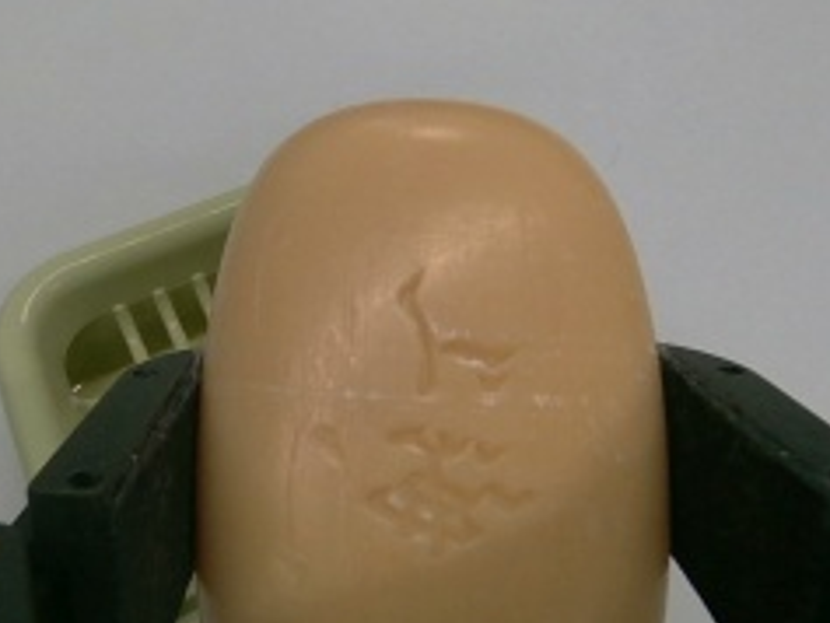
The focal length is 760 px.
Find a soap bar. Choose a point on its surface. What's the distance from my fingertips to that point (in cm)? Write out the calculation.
Where the fingertips would meet: at (415, 407), depth ≈ 11.4 cm
Soap bar: at (436, 544), depth ≈ 7.4 cm
Forward = object depth − fingertip depth = 7.4 − 11.4 = -4.0 cm
Right of the fingertips ≈ -0.1 cm
Down from the fingertips ≈ 1.1 cm
Distance = √(forward² + right² + down²) = √((-4.0)² + (-0.1)² + 1.1²) = 4.1 cm
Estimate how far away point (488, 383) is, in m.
0.078
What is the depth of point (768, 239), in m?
0.195
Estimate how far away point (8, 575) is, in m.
0.062
